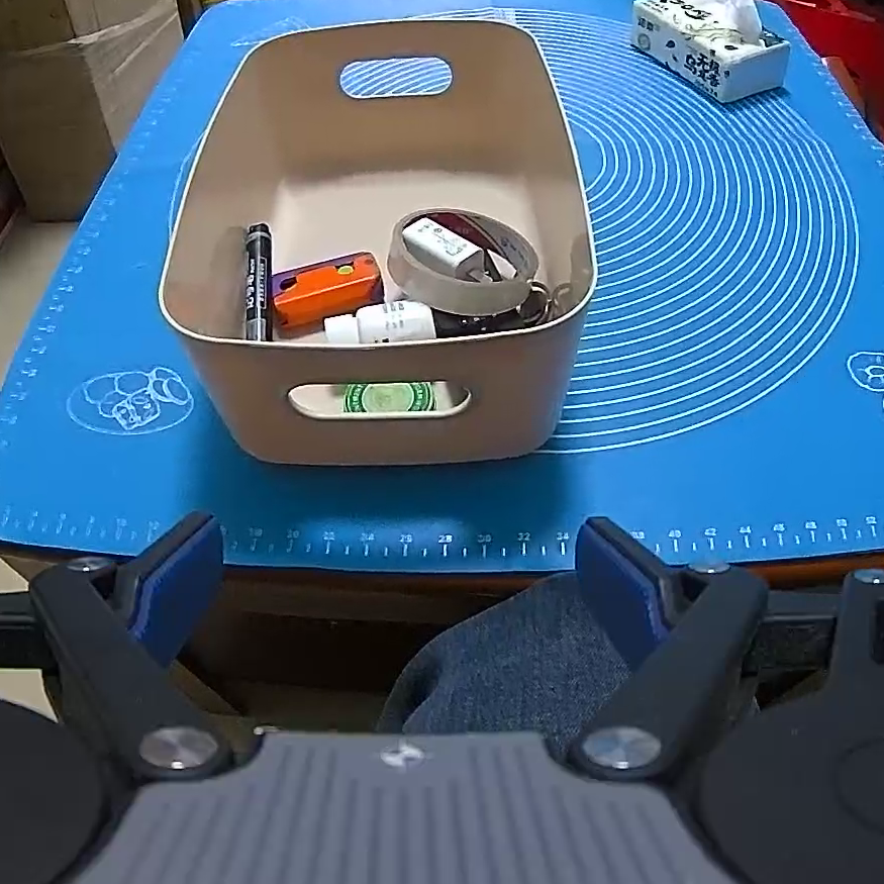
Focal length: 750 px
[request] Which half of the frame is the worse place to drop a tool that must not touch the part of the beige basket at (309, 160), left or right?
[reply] left
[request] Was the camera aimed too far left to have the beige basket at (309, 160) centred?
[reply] no
